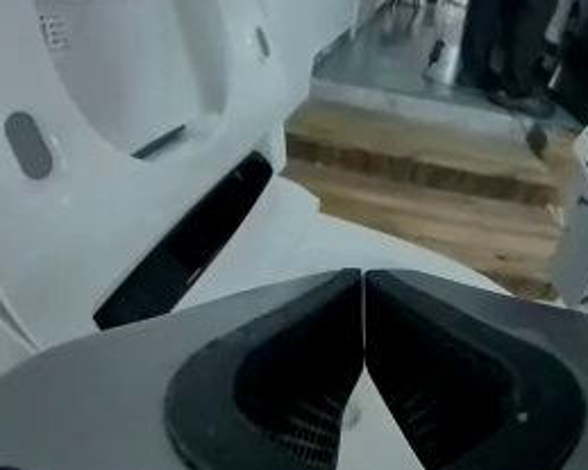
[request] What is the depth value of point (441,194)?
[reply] Approximately 1140 mm.
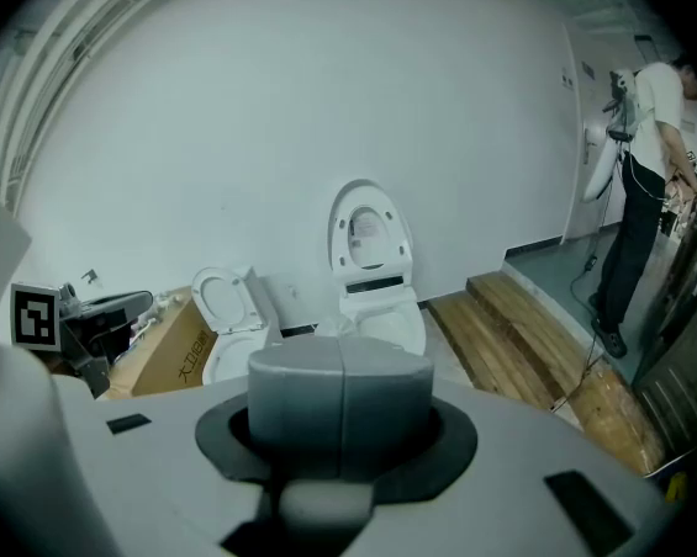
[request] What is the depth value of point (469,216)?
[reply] Approximately 1089 mm.
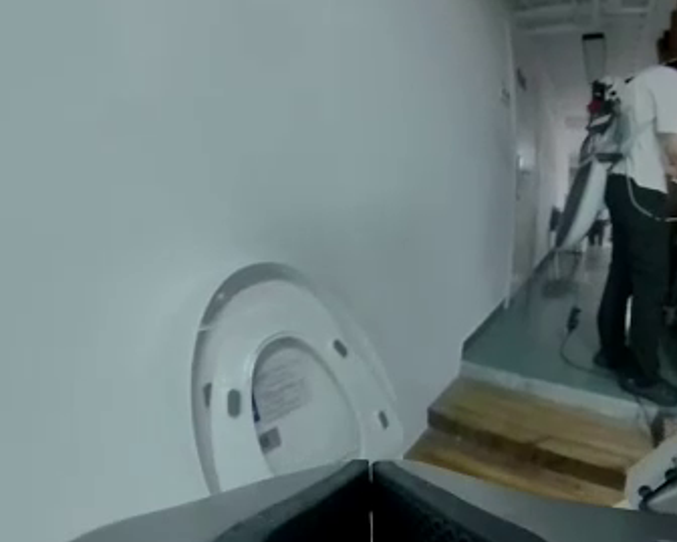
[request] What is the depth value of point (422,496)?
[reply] Approximately 70 mm.
